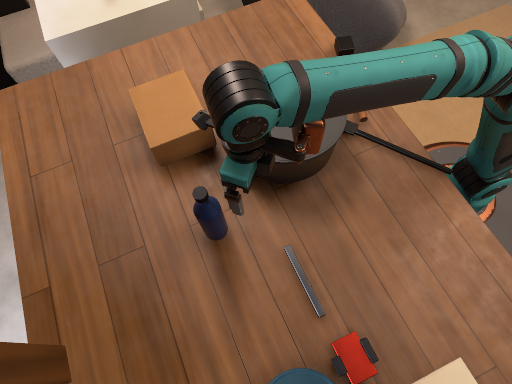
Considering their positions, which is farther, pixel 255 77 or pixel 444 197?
pixel 444 197

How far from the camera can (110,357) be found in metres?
0.764

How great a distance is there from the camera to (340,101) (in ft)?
1.514

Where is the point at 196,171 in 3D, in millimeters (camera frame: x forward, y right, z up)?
(957, -164, 57)

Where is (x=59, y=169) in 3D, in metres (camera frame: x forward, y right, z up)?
(0.980, -0.556, 0.064)

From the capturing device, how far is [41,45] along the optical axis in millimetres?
2170

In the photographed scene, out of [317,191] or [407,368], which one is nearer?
[407,368]

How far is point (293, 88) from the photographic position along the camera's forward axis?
0.426 meters

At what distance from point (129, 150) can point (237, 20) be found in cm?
60.4

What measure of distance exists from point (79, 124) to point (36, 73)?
1551 millimetres

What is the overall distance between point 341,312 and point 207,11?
2.396 meters

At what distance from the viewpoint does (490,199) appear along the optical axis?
46.34 inches

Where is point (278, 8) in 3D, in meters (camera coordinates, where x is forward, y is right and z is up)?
(1.227, 0.080, 0.650)

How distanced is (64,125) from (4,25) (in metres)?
1.849

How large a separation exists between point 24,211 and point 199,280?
520mm

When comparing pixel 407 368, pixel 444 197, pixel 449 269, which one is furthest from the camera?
pixel 444 197

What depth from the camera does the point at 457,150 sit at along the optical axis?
1414 mm

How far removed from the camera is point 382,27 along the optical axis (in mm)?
2033

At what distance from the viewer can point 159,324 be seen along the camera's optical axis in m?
0.789

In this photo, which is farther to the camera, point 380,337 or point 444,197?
point 444,197

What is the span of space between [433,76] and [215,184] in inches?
23.33

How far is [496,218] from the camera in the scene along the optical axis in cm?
128.3

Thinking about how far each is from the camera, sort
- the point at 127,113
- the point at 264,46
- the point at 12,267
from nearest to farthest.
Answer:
the point at 127,113 < the point at 264,46 < the point at 12,267
